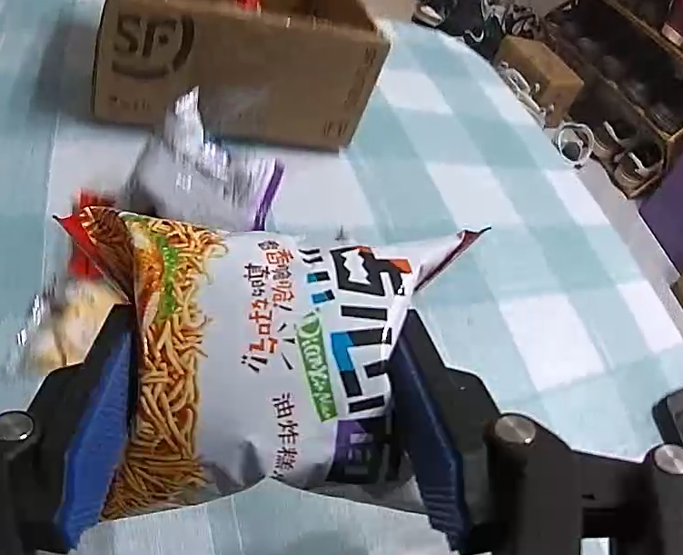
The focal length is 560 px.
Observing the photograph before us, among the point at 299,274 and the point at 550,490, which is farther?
the point at 299,274

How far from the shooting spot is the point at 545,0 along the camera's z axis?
249.9 cm

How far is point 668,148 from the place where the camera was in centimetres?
183.4

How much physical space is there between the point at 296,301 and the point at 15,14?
1.954 ft

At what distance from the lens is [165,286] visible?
0.362ft

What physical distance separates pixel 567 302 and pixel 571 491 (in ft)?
1.514

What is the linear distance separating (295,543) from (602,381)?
0.301m

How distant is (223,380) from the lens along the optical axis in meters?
0.105

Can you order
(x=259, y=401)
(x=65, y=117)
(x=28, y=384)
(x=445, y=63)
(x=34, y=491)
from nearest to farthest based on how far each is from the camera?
(x=34, y=491)
(x=259, y=401)
(x=28, y=384)
(x=65, y=117)
(x=445, y=63)

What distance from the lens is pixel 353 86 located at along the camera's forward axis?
0.467 metres

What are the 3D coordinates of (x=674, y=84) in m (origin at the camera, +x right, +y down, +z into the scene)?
(1.359, -0.686, 1.852)

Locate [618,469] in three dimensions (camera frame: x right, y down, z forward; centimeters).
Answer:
(4.6, 3.3, 8.1)

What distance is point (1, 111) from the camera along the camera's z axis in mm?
407

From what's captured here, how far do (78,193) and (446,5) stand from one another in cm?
245.7

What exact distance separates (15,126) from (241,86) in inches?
7.87

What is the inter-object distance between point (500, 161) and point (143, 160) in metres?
0.438

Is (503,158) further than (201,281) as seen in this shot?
Yes

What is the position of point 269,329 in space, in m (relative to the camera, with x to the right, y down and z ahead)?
(-0.014, 0.010, 0.110)

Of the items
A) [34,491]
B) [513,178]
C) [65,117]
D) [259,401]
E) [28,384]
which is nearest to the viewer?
[34,491]

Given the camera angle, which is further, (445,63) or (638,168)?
(638,168)

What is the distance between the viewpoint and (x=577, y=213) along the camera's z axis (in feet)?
1.992

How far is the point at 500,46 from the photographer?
2.109 metres

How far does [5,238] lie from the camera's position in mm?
339
